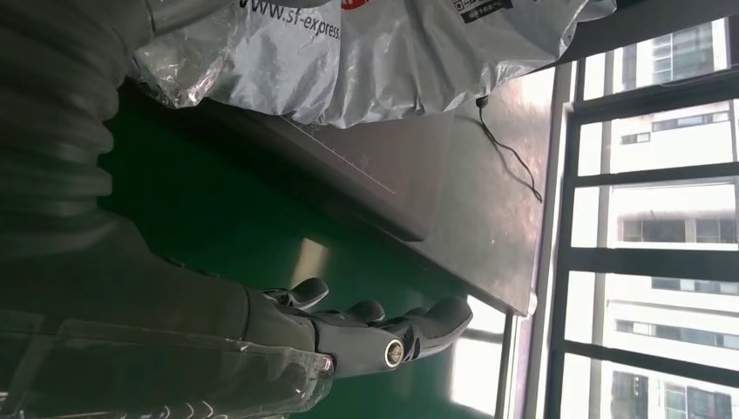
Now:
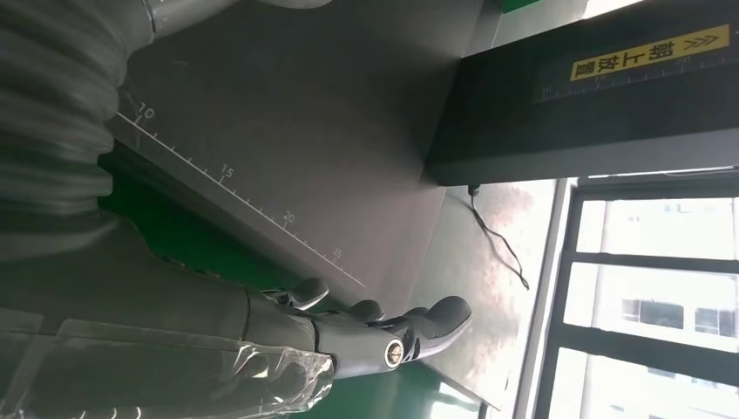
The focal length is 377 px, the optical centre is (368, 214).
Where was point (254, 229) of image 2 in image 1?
[287, 137]
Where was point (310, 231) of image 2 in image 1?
[338, 140]
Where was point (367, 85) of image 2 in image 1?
out of view
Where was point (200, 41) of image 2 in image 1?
out of view
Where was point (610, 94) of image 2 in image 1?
out of view
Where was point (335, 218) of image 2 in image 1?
[358, 127]
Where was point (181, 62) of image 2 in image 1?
out of view
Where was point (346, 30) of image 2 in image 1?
out of view
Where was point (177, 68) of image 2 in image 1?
out of view
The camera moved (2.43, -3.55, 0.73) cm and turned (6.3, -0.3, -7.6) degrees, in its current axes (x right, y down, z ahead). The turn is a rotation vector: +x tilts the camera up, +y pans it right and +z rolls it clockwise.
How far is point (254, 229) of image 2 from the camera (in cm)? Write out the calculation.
Match in image 1: (287, 137)
Lens distortion: small
Corrected for the turn = (287, 137) rotated by (-6.3, 0.3, 7.6) degrees = (298, 170)
Parallax in y = 170 − 229 = -59 px
Pixels from centre = 170 − 214 = -44 px
Depth = (focal length × move down − pixels from centre × move ahead) / parallax = (377 × (-3.55) − (-44) × 0.73) / (-59) = (-1338.35 − (-32.12)) / (-59) = -1306.23 / (-59) = 22.1 cm
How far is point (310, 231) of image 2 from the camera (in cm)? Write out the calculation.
Match in image 1: (338, 140)
Lens distortion: small
Corrected for the turn = (338, 140) rotated by (-6.3, 0.3, 7.6) degrees = (348, 179)
Parallax in y = 179 − 231 = -52 px
Pixels from centre = 179 − 214 = -35 px
Depth = (focal length × move down − pixels from centre × move ahead) / parallax = (377 × (-3.55) − (-35) × 0.73) / (-52) = (-1338.35 − (-25.55)) / (-52) = -1312.8 / (-52) = 25.2 cm
